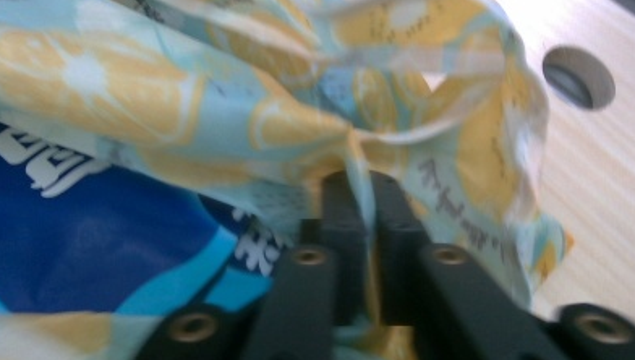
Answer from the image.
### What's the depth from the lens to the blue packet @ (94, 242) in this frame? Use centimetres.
The distance between the lens and the blue packet @ (94, 242) is 10.0 cm.

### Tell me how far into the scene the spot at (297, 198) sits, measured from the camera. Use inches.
The distance from the camera to the spot at (297, 198) is 4.3 in.

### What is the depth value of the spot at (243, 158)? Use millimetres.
Relative to the camera, the spot at (243, 158) sits at a depth of 100 mm.

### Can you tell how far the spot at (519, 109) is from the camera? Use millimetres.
The spot at (519, 109) is at a depth of 116 mm.

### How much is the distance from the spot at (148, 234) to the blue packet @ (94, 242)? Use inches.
The distance separating the spot at (148, 234) and the blue packet @ (94, 242) is roughly 0.5 in.

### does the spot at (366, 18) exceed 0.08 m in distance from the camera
yes

